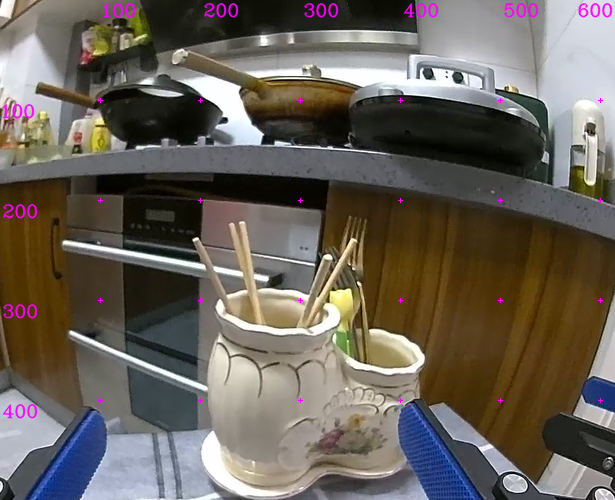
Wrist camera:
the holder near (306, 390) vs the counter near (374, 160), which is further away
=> the counter
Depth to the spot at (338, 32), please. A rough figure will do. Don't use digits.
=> thirty-seven inches
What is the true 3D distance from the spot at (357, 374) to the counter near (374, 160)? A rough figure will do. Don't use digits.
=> twelve inches
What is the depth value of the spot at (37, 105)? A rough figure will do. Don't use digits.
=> forty-six inches
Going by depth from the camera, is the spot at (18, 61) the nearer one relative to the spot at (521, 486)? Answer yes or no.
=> no
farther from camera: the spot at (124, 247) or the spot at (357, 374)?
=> the spot at (124, 247)
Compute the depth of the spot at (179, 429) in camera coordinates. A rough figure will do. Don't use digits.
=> twenty-six inches
